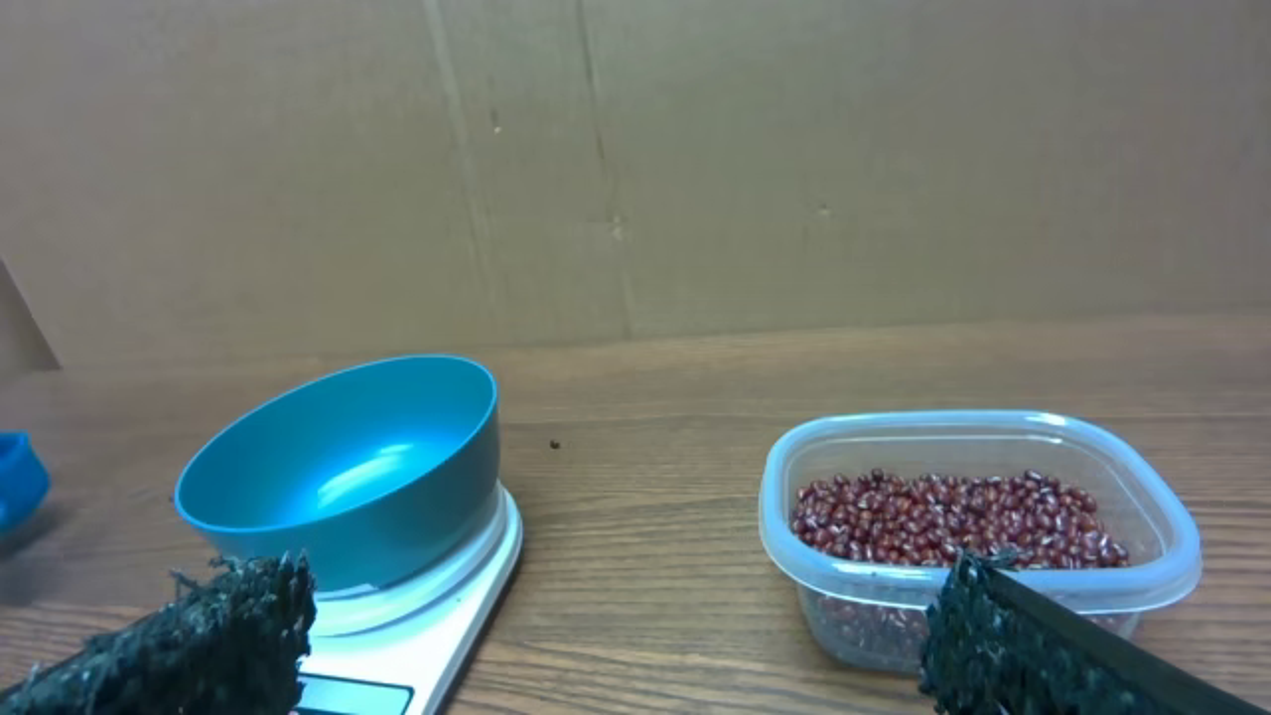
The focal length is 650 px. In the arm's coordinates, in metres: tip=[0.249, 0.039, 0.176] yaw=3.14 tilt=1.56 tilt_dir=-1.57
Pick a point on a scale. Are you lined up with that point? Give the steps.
Scale: pixel (394, 634)
Going straight down, the gripper lands: below the image
Offset right in the image ~ -0.142 m
Offset up in the image ~ 0.153 m
Image right, in the arm's axes = (cos(yaw), sin(yaw)) = (cos(3.14), sin(3.14)) = (-1.000, 0.002)
Image up, in the arm's axes = (-sin(yaw), cos(yaw)) = (-0.002, -1.000)
Move = offset right * image right + offset up * image up = -0.142 * (-1.000, 0.002) + 0.153 * (-0.002, -1.000) = (0.142, -0.153) m
New position = tip + move = (0.249, 0.039) + (0.142, -0.153) = (0.391, -0.114) m
Distance to move = sqrt(0.142**2 + (-0.153)**2) = 0.209 m
Lined up (within 0.02 m)? 0.209 >= 0.02, so no
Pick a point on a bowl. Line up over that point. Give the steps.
Bowl: pixel (346, 475)
Going straight down, the gripper lands: below the image
Offset right in the image ~ -0.204 m
Offset up in the image ~ 0.264 m
Image right, in the arm's axes = (cos(yaw), sin(yaw)) = (cos(3.14), sin(3.14)) = (-1.000, 0.002)
Image up, in the arm's axes = (-sin(yaw), cos(yaw)) = (-0.002, -1.000)
Move = offset right * image right + offset up * image up = -0.204 * (-1.000, 0.002) + 0.264 * (-0.002, -1.000) = (0.203, -0.264) m
New position = tip + move = (0.249, 0.039) + (0.203, -0.264) = (0.452, -0.225) m
Distance to move = sqrt(0.203**2 + (-0.264)**2) = 0.333 m
Already lined up (within 0.02 m)? 0.333 >= 0.02, so no
